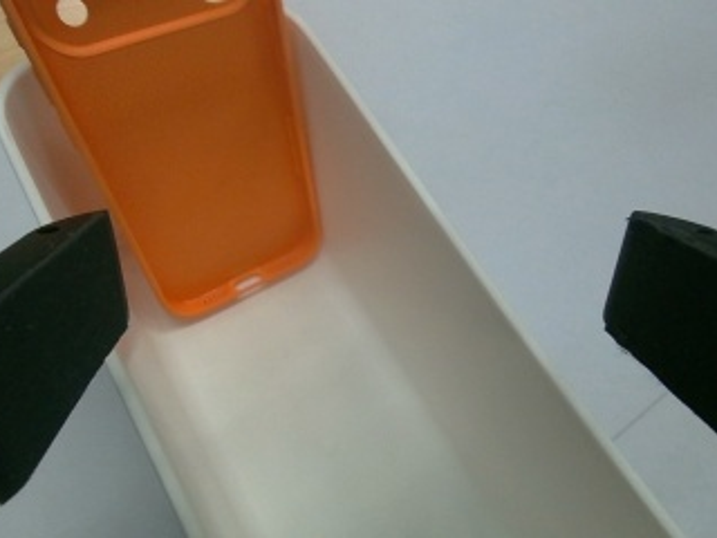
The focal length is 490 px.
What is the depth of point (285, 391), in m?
0.202
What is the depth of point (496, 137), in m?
0.275
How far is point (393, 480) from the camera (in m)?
0.194
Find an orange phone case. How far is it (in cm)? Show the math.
Location: (196, 169)
Edge pixels: (93, 164), (293, 59)
Size in the image = √((293 - 93)² + (164 - 59)²) = 226 px
Actual size ≈ 7.4 cm
Depth = focal length · actual size / size in the image = 490 · 7.4 / 226 = 16.0 cm
